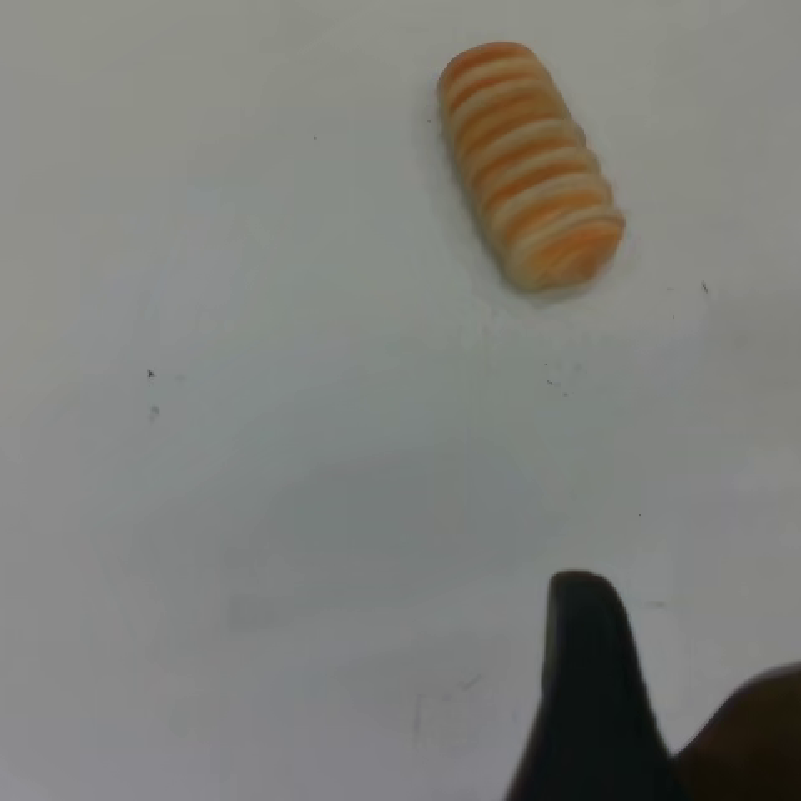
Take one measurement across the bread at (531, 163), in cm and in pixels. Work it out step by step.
Actual size ≈ 6.3 cm
Edge pixels: (470, 194), (585, 137)
Apparent size = √((585 - 470)² + (194 - 137)²) = 128 px
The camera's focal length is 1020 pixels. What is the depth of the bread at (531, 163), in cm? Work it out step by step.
Depth = focal length × actual size / apparent size = 1020 × 6.3 / 128 = 50.2 cm
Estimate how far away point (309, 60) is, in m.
0.583
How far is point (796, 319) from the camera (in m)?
0.489
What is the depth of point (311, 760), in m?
0.411
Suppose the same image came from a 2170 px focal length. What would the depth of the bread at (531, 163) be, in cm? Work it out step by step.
Depth = focal length × actual size / apparent size = 2170 × 6.3 / 128 = 106.8 cm
